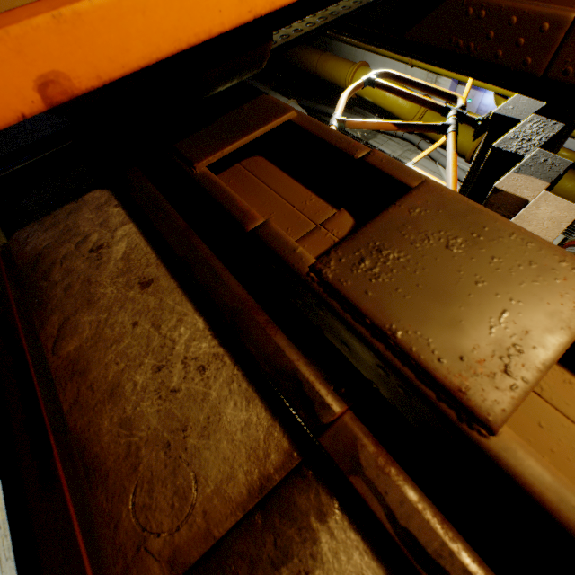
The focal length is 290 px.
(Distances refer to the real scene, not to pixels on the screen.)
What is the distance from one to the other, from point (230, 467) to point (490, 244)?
2.48 feet

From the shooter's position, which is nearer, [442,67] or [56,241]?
[56,241]

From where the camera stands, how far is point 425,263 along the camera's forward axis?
67 cm

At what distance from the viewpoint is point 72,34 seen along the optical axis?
440 mm

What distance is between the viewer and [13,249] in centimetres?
99

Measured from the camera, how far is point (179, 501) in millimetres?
561

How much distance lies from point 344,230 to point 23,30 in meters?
0.83

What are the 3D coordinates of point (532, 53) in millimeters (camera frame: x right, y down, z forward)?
(1202, -1150, 1412)

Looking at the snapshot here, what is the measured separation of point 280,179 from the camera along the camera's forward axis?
1.16 meters

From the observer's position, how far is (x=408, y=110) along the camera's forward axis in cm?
864

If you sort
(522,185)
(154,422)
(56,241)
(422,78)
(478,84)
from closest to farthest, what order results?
(154,422), (56,241), (522,185), (478,84), (422,78)

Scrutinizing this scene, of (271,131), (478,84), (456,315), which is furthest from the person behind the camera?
(478,84)

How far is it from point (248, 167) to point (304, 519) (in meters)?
1.18

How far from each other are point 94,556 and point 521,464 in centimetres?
74

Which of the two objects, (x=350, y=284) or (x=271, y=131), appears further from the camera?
(x=271, y=131)

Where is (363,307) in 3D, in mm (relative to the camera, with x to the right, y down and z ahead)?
(165, 44, 626)

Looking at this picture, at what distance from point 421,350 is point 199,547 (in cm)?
55

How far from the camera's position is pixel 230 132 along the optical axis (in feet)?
3.41

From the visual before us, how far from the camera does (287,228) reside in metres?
1.02

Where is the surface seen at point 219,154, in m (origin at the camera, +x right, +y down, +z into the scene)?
(-0.23, -0.46, 0.98)

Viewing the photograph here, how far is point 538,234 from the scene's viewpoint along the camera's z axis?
1682 mm

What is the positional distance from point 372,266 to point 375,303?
3.9 inches

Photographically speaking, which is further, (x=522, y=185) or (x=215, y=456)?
(x=522, y=185)
